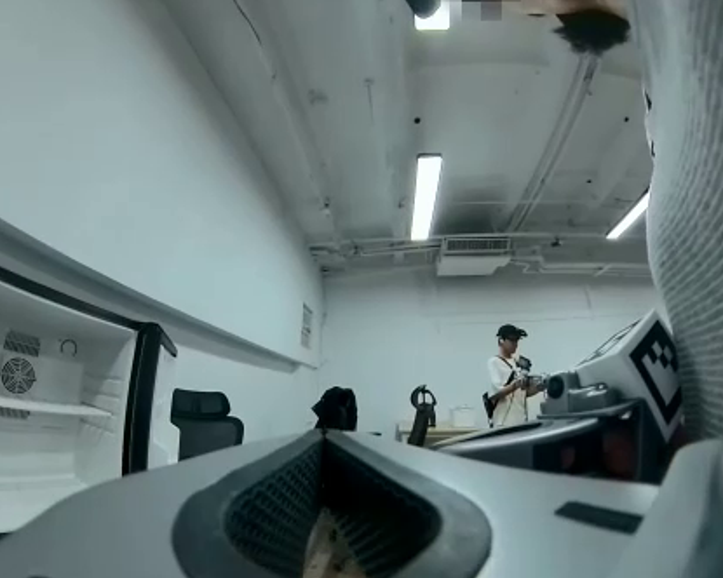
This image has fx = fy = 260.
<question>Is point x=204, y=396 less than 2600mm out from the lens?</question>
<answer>Yes</answer>
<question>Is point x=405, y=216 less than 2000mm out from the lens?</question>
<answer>No</answer>
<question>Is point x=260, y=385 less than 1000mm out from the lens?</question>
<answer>No</answer>
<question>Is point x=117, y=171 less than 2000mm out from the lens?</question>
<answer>Yes</answer>
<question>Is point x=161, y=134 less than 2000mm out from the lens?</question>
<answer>Yes</answer>
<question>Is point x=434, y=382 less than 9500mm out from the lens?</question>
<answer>Yes</answer>
